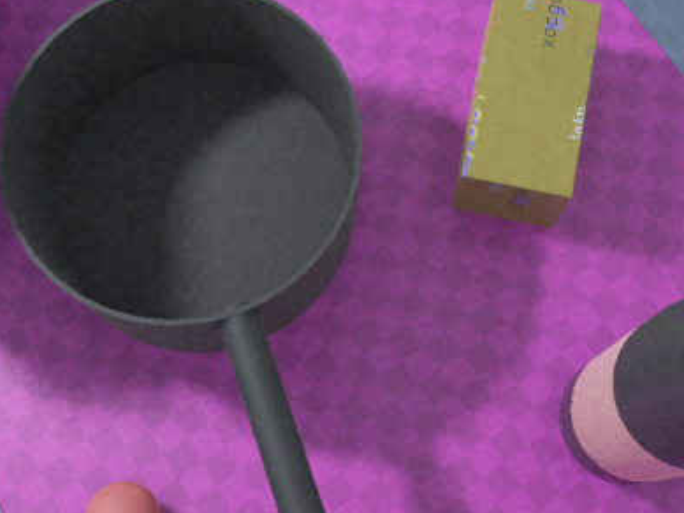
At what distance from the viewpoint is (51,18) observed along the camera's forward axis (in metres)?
0.783

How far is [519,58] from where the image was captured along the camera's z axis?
27.52 inches

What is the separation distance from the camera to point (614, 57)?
2.543 ft

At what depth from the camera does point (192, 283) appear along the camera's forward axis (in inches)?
29.03

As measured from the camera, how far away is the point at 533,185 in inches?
26.82

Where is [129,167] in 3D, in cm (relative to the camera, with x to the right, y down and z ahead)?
(-13.7, -5.7, 75.5)

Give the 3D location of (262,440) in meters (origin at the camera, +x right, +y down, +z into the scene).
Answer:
(-0.039, 0.091, 0.596)

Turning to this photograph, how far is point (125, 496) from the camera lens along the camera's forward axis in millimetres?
674

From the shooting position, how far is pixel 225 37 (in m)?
0.731

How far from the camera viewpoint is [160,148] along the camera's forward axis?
2.485 ft

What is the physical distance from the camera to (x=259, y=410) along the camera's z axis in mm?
600

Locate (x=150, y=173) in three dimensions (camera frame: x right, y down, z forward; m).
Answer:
(-0.123, -0.053, 0.754)
